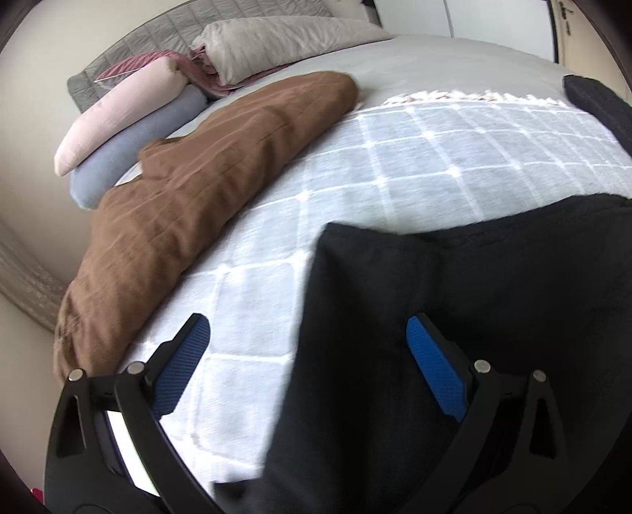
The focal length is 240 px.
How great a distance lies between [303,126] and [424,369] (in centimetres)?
26.0

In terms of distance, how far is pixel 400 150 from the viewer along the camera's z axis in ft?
0.687

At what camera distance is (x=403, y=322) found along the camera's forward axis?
0.381 ft

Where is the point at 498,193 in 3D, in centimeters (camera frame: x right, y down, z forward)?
(14.9, -4.8, 14.5)

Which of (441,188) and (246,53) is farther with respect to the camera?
(246,53)

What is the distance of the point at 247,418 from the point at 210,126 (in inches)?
14.86

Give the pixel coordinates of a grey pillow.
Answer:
(277,44)

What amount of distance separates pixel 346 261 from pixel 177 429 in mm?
163

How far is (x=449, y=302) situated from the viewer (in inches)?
4.40

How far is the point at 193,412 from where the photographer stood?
0.126 m

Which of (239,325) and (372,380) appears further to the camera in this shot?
(239,325)

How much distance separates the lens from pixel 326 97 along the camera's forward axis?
0.873ft

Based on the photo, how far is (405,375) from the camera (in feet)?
0.331

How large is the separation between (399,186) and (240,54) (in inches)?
37.97

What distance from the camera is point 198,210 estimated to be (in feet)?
0.667

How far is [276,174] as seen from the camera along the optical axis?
0.802 ft

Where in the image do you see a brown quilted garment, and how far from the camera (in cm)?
(205, 178), 21.6 cm

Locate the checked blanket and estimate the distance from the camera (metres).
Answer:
(435, 158), 0.188 metres

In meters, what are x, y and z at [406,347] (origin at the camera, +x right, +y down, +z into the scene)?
(0.049, 0.046, 0.109)

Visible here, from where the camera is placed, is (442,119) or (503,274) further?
(442,119)
